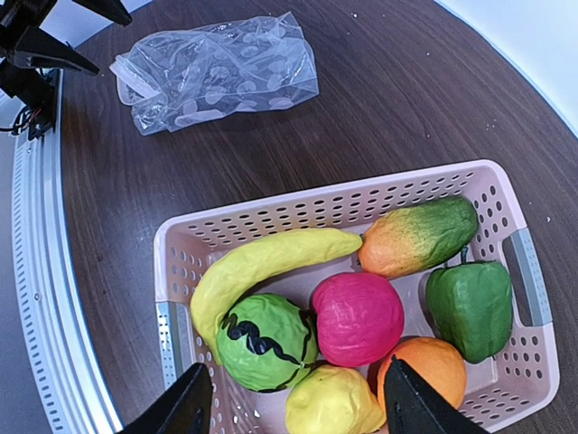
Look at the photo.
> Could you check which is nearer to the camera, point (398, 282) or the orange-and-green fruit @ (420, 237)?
Looking at point (398, 282) and the orange-and-green fruit @ (420, 237), the camera sits closer to the orange-and-green fruit @ (420, 237).
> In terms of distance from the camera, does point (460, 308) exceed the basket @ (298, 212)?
No
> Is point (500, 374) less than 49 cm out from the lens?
Yes
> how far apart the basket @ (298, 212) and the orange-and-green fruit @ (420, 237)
The 3D distance between the basket @ (298, 212) and the orange-and-green fruit @ (420, 237) comes to 10.1 cm.
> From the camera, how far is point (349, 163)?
Looking through the camera, point (349, 163) is about 32.4 cm away.
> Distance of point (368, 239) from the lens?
The distance from the camera to point (368, 239) is 24.9 cm.
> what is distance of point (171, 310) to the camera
The camera is separated from point (171, 310) by 20.8 cm.
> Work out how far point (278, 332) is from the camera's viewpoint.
Point (278, 332) lies at roughly 20.0 cm from the camera.
